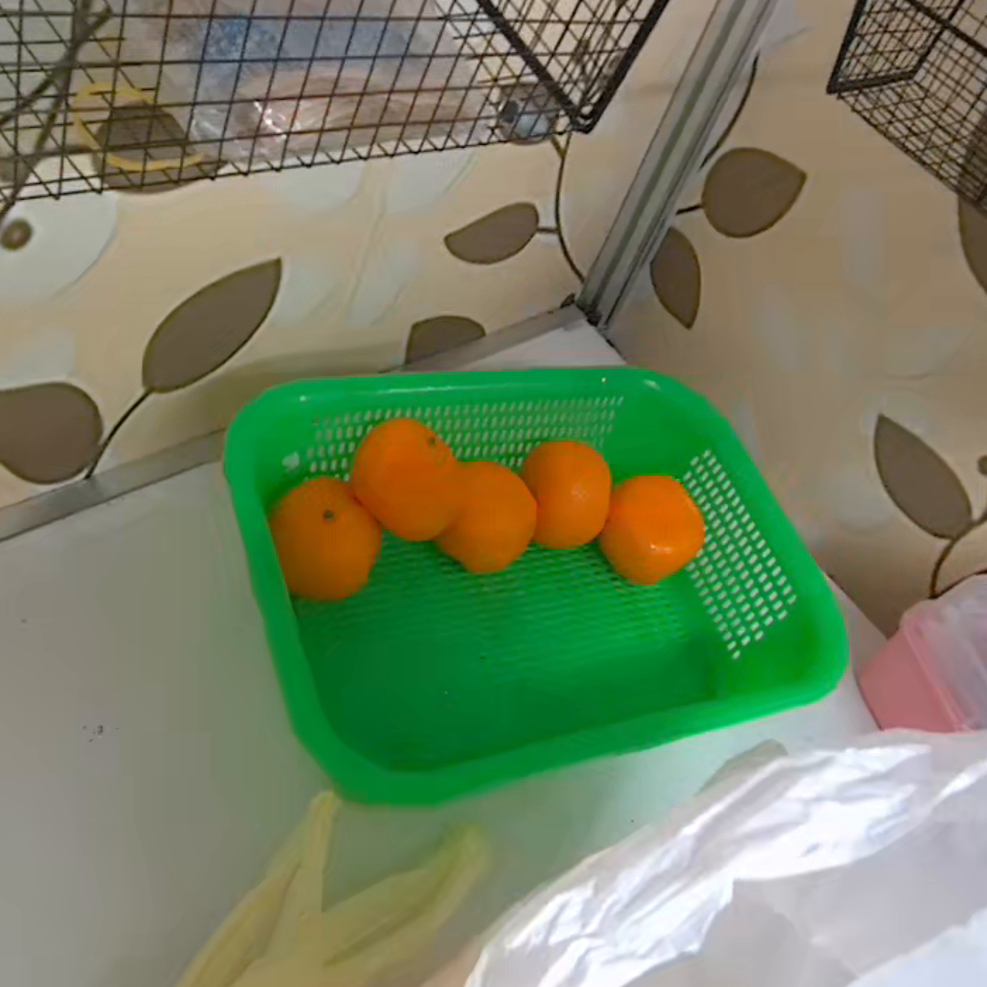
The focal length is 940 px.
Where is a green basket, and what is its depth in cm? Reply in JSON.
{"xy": [456, 684], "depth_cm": 61.1}
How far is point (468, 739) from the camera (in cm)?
59.0
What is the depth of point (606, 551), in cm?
69.0
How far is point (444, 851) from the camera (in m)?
0.543
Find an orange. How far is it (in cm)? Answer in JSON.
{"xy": [325, 531], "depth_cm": 58.1}
